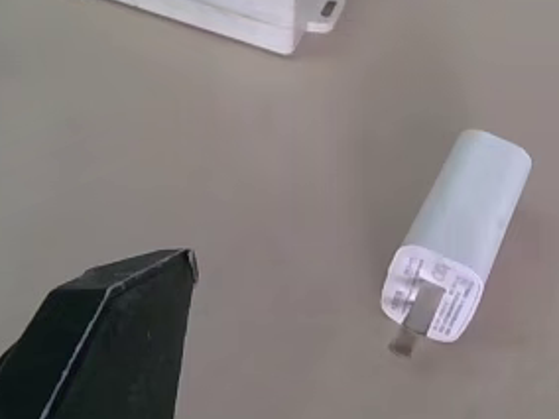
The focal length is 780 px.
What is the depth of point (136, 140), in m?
0.251
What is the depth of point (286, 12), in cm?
25.8
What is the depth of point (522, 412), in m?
0.217
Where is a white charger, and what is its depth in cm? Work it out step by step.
Pixel: (459, 229)
Opposite edges: (415, 334), (492, 134)
Size in the image = sqrt((492 - 415)^2 + (334 - 134)^2) = 214 px
Physical size: about 6.0 cm
Distance from the camera = focal length * physical size / size in the image = 780 * 6.0 / 214 = 21.9 cm
